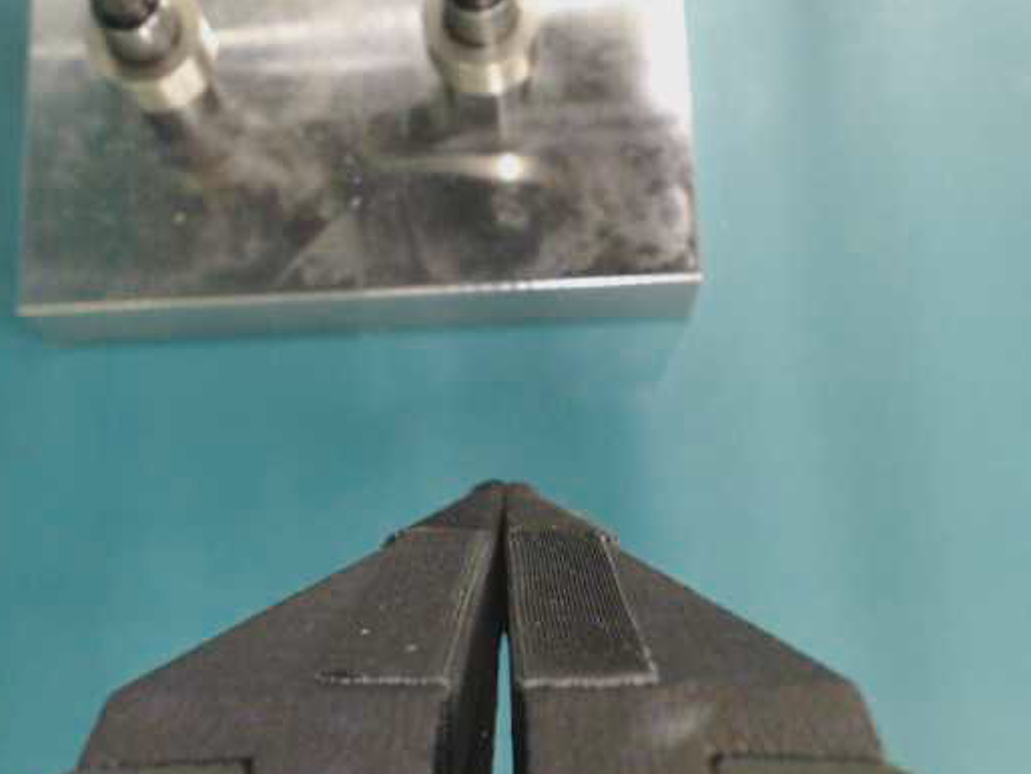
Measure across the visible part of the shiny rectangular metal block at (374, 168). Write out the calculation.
Real size ≈ 14.7 cm
Opposite edges: (25, 168), (693, 168)
Size in the image = 693 − 25 = 668 px
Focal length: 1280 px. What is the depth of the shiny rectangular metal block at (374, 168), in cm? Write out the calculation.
Depth = focal length × real size / size in the image = 1280 × 14.7 / 668 = 28.2 cm
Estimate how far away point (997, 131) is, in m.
0.30
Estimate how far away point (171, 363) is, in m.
0.29
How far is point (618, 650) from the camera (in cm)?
9.6
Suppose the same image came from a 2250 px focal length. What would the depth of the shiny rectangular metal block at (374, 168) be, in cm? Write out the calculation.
Depth = focal length × real size / size in the image = 2250 × 14.7 / 668 = 49.5 cm
